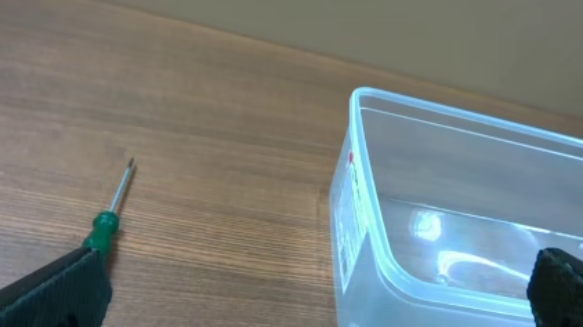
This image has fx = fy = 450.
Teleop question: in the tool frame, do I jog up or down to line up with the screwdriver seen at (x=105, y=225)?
Down

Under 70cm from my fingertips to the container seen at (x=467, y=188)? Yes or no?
Yes

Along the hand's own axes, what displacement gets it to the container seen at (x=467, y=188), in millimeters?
Right by 125mm, down by 156mm, forward by 246mm

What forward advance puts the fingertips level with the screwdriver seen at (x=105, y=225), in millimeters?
145mm

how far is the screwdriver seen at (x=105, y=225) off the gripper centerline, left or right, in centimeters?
Left by 13.3cm

